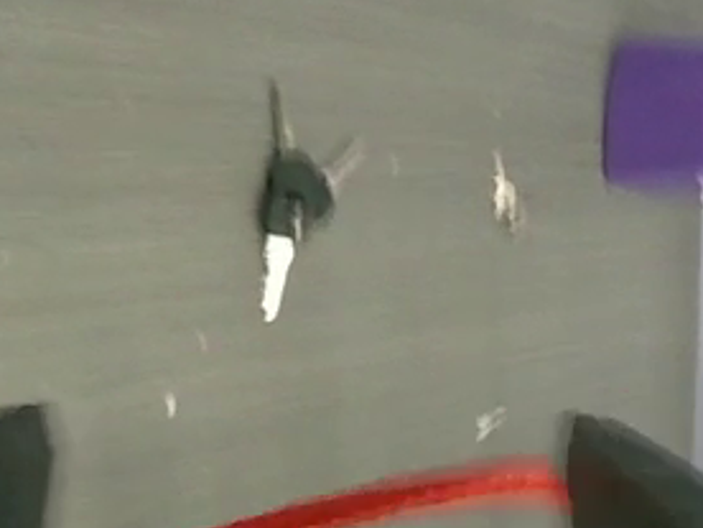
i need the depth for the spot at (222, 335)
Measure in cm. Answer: roughly 46 cm
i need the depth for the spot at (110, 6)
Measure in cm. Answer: roughly 41 cm
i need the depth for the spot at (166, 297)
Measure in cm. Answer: roughly 43 cm
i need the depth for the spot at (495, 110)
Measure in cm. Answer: roughly 61 cm
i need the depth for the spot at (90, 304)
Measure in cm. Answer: roughly 40 cm
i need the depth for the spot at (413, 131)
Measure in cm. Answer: roughly 55 cm
